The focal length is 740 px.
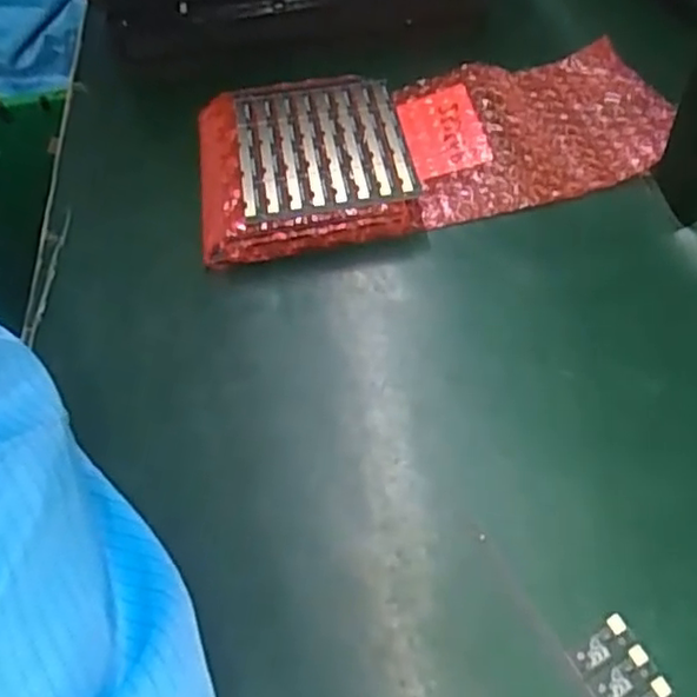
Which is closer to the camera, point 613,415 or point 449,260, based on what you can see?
point 613,415

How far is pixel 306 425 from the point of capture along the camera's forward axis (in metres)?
0.346

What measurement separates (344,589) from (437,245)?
176 mm

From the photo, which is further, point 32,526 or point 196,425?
point 196,425

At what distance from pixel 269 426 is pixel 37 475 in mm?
100

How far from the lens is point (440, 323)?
359mm

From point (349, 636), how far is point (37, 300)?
0.770 ft

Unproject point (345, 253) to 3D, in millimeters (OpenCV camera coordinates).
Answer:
(-1, -51, 393)

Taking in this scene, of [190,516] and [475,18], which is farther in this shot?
[475,18]

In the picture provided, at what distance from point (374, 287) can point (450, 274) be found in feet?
0.129

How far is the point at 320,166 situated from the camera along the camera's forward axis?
1.316 feet

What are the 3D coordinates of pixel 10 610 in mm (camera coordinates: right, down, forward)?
(-106, 81, 259)

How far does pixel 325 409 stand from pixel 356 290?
6.7cm

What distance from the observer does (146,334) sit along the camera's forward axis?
1.252 ft

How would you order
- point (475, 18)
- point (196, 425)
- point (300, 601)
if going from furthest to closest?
point (475, 18) → point (196, 425) → point (300, 601)

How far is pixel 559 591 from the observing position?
0.294 metres

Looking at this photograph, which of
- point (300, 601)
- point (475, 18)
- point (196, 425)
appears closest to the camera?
point (300, 601)

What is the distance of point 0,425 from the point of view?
28.3 cm

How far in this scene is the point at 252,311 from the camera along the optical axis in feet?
1.248

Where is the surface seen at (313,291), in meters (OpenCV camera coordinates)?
(-0.017, -0.030, 0.382)

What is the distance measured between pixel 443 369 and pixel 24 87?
0.805 m

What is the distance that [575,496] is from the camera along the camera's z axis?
1.029 ft

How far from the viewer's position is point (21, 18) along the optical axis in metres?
0.824
